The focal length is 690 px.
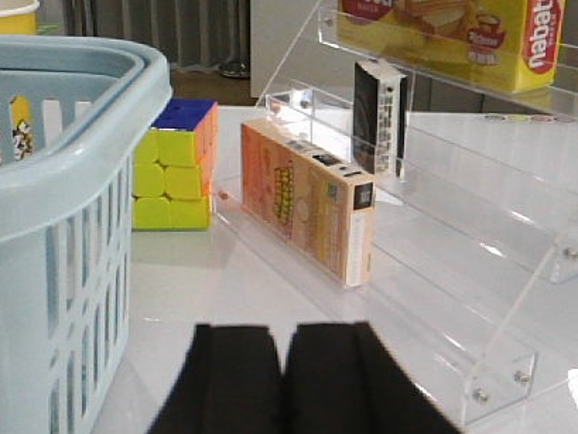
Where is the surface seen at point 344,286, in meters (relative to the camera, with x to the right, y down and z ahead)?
(0.039, 0.049, 0.500)

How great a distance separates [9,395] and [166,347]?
0.621 ft

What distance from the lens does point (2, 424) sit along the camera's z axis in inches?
10.30

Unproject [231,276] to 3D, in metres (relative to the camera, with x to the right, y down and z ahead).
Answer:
(-0.043, 0.044, 0.522)

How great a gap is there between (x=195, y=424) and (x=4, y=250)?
0.16 m

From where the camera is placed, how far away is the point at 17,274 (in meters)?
0.23

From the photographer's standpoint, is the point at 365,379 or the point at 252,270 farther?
the point at 252,270

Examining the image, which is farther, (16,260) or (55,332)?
(55,332)

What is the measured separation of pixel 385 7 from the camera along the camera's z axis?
526 millimetres

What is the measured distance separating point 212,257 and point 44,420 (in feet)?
0.90

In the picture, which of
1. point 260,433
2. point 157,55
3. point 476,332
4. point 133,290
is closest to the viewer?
point 260,433

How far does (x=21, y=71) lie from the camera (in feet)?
1.28

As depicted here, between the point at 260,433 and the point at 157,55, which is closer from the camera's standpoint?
the point at 260,433

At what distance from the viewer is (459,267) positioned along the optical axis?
1.778ft

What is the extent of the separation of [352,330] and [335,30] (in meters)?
0.51

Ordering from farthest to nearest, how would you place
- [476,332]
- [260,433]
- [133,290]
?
[133,290] → [476,332] → [260,433]

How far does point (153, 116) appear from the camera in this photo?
1.030 ft

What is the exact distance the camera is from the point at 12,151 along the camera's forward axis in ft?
1.33

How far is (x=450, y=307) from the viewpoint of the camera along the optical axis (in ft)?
1.61

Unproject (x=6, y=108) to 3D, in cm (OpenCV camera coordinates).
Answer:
(-16.2, -6.2, 39.4)

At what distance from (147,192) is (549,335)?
1.046 ft

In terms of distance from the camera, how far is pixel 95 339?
1.126 ft

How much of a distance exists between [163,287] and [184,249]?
0.06 meters
